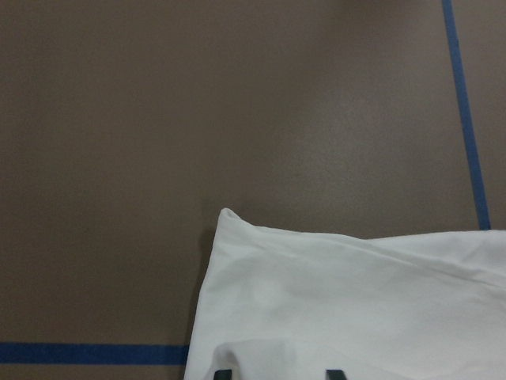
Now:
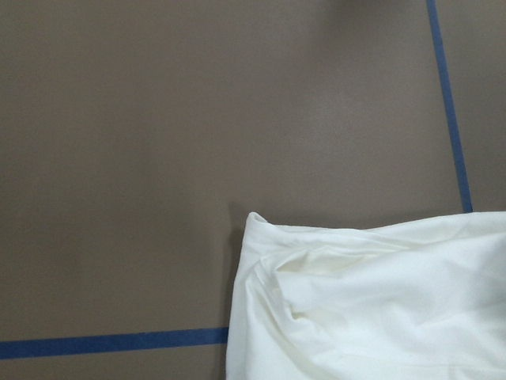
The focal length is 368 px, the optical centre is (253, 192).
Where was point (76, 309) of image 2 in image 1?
[11, 309]
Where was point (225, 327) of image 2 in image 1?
[186, 345]
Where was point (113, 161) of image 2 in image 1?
[76, 145]
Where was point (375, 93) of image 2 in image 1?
[380, 91]
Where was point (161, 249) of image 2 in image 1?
[120, 247]
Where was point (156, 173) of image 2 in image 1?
[124, 161]
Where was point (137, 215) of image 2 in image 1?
[97, 206]
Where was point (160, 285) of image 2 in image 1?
[113, 288]
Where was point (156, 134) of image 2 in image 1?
[128, 118]
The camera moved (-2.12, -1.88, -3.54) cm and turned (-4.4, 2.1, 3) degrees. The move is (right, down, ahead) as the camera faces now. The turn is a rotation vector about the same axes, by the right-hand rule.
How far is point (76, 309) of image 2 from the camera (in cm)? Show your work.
In image 1: (11, 309)
Lens distortion: small
Without the rotation = (11, 309) rotated by (4.4, -2.1, -3) degrees = (3, 294)
Shift in x = 3 - 76 = -73 px
Pixels from centre = 3 - 253 = -250 px
Depth = (focal length * move right - pixels from centre * move ahead) / shift = (368 * (-2.12) - (-250) * (-3.54)) / (-73) = (-780.16 - 885) / (-73) = -1665.16 / (-73) = 22.8 cm
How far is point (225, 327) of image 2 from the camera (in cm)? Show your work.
In image 1: (186, 345)
Lens distortion: small
Without the rotation = (186, 345) rotated by (4.4, -2.1, -3) degrees = (181, 317)
Shift in x = 181 - 225 = -44 px
Pixels from centre = 181 - 253 = -72 px
Depth = (focal length * move right - pixels from centre * move ahead) / shift = (368 * (-2.12) - (-72) * (-3.54)) / (-44) = (-780.16 - 254.88) / (-44) = -1035.04 / (-44) = 23.5 cm
